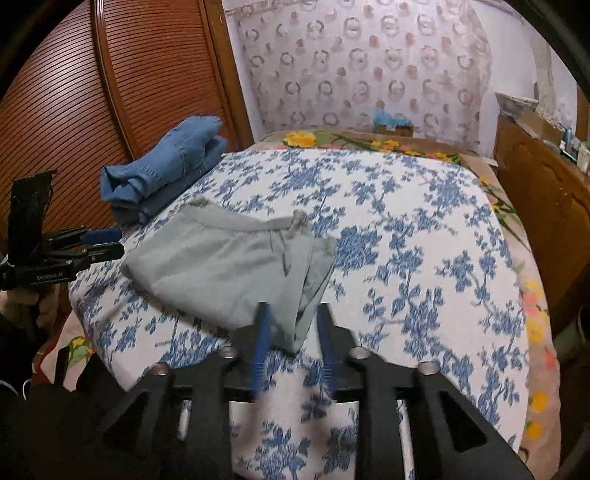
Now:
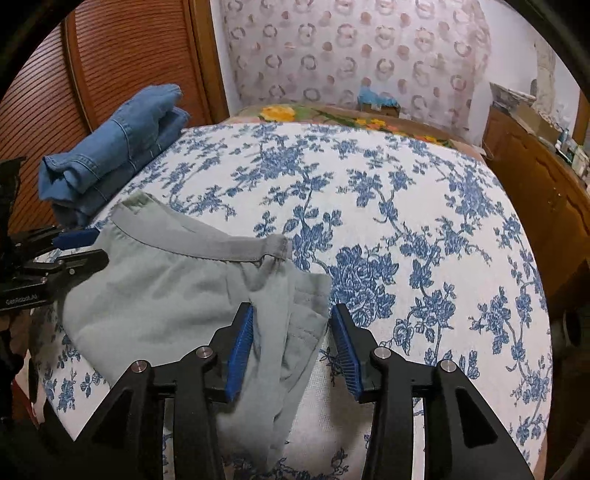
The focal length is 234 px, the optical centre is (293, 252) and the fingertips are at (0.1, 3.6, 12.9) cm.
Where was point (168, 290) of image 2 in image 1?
[229, 252]
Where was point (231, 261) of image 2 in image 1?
[274, 229]
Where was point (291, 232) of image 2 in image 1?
[312, 220]
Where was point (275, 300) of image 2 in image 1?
[301, 247]
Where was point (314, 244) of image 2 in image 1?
[326, 227]
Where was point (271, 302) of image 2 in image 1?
[298, 247]
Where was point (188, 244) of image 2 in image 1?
[244, 224]
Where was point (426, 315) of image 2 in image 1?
[399, 264]
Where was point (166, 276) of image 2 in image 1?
[228, 244]
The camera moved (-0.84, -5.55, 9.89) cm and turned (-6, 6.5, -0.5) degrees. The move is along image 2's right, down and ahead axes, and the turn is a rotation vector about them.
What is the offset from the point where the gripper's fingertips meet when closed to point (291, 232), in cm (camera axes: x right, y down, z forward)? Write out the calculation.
Match in image 1: (312, 220)
Lens distortion: small
Corrected for the turn = (312, 220) rotated by (6, -6.5, 0.5) degrees = (286, 195)
Disparity in y = 195 − 232 = -37 px
Pixels from centre = 195 − 252 = -57 px
Depth = (focal length × move down − pixels from centre × move ahead) ÷ disparity = (234 × (-5.55) − (-57) × 9.89) ÷ (-37) = (-1298.7 − (-563.73)) ÷ (-37) = -734.97 ÷ (-37) = 19.9 cm
Right of the camera = (x − centre x) × depth ÷ focal length = (291 − 293) × 19.9 ÷ 234 = -0.2 cm
Down from the camera = (y − centre y) × depth ÷ focal length = (232 − 252) × 19.9 ÷ 234 = -1.7 cm
Offset = (right, down, depth) − fingertips = (-0.2, -1.7, 19.9) − (0.1, 3.6, 12.9) = (-0.3, -5.3, 7.0) cm
Between the fingers? no
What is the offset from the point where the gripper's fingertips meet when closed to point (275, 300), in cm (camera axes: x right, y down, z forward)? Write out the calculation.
Match in image 1: (301, 247)
Lens distortion: small
Corrected for the turn = (301, 247) rotated by (6, -6.5, 0.5) degrees = (274, 222)
Disparity in y = 222 − 300 = -78 px
Pixels from centre = 222 − 252 = -30 px
Depth = (focal length × move down − pixels from centre × move ahead) ÷ disparity = (234 × (-5.55) − (-30) × 9.89) ÷ (-78) = (-1298.7 − (-296.7)) ÷ (-78) = -1002 ÷ (-78) = 12.8 cm
Right of the camera = (x − centre x) × depth ÷ focal length = (275 − 293) × 12.8 ÷ 234 = -1.0 cm
Down from the camera = (y − centre y) × depth ÷ focal length = (300 − 252) × 12.8 ÷ 234 = 2.6 cm
Offset = (right, down, depth) − fingertips = (-1.0, 2.6, 12.8) − (0.1, 3.6, 12.9) = (-1.1, -1.0, -0.1) cm
Between the fingers? yes
